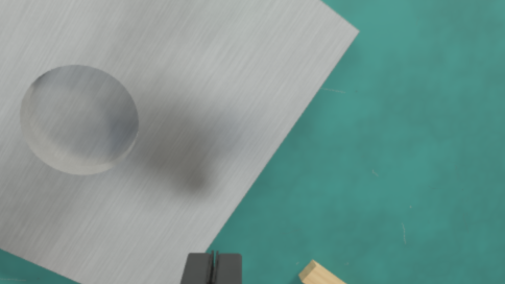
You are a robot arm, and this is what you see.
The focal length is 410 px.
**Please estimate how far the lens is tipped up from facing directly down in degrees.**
20

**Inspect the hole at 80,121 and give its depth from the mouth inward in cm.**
1

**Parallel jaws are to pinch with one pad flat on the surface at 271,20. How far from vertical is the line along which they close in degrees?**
0

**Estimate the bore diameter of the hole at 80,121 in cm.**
4

